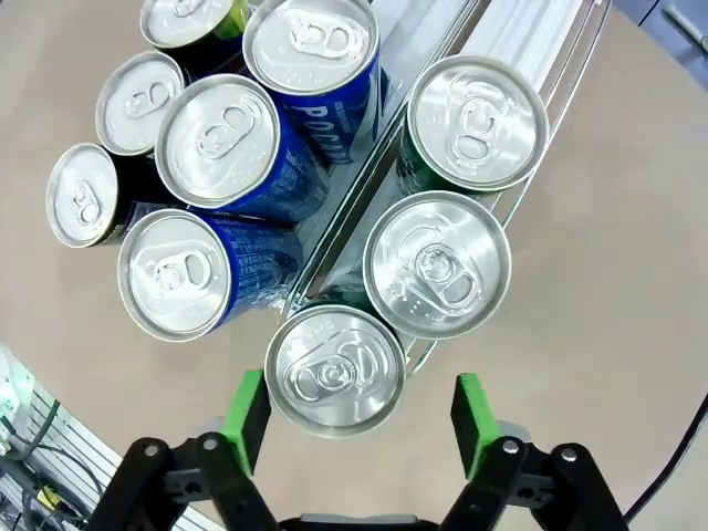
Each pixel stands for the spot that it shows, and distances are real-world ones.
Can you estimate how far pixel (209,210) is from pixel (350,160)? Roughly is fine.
13 cm.
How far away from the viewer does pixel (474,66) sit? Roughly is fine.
13 cm.
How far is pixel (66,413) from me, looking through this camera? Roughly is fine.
47 cm.
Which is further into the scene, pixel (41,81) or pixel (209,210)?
Pixel (41,81).
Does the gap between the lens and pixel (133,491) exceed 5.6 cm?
Yes.
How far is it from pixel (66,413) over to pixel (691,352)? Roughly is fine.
78 cm.
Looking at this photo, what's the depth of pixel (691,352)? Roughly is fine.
26 cm.
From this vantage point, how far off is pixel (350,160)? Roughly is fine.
26 cm.
